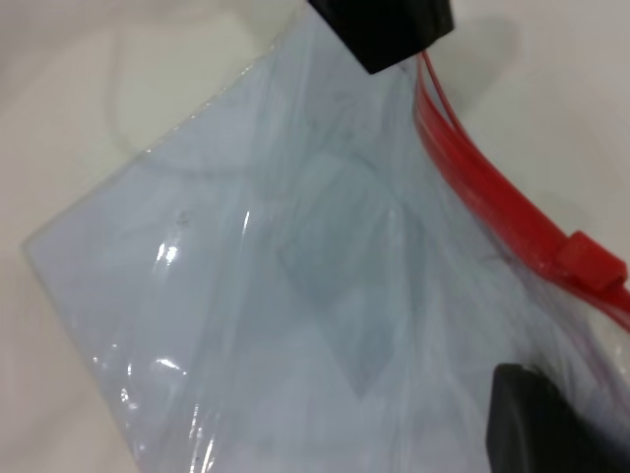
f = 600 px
is the point at (49, 192) behind the bag at (245, 296) depth-wise Yep.
is the point at (99, 180) behind the point at (250, 407) depth-wise Yep.
please estimate depth for the point at (49, 367)
A rough figure will do. 0.33 m.
So is the point at (266, 288) further from the camera than 0.7 m, would you say? Nope.
Work out how far the point at (229, 345) is from the camera's viewpoint. A rough figure will do. 0.30 m.
